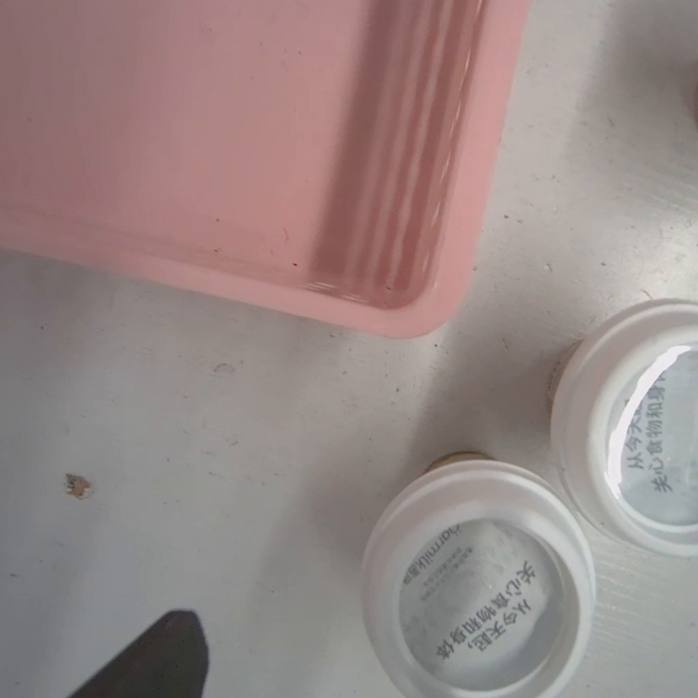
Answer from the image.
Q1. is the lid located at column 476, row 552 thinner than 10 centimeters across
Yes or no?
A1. Yes

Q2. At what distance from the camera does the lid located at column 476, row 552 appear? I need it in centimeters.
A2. 15.9 centimeters

